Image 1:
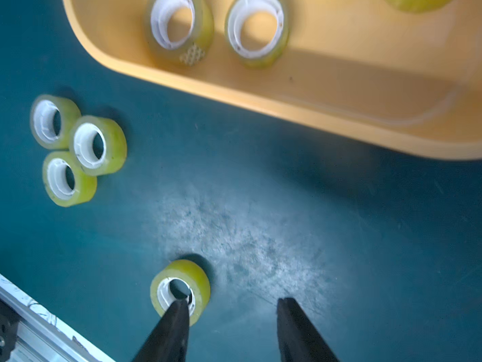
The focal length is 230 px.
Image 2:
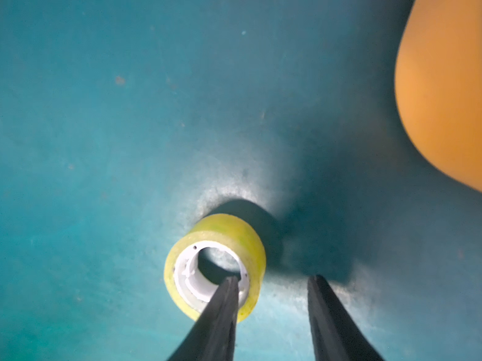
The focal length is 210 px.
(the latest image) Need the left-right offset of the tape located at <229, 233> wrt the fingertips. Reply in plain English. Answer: Close to 0.017m left.
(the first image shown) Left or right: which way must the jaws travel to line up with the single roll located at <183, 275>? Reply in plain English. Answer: Left, I think.
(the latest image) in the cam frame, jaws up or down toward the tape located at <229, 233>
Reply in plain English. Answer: Nudge it up.
